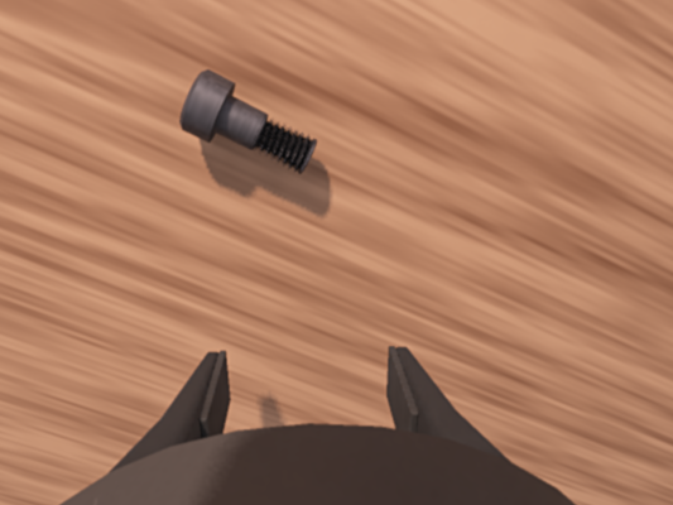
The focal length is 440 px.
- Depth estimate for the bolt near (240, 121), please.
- 9.9 cm
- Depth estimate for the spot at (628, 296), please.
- 14.1 cm
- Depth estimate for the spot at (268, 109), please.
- 11.0 cm
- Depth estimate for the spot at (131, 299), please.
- 12.9 cm
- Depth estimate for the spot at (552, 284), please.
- 13.8 cm
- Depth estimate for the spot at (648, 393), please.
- 15.8 cm
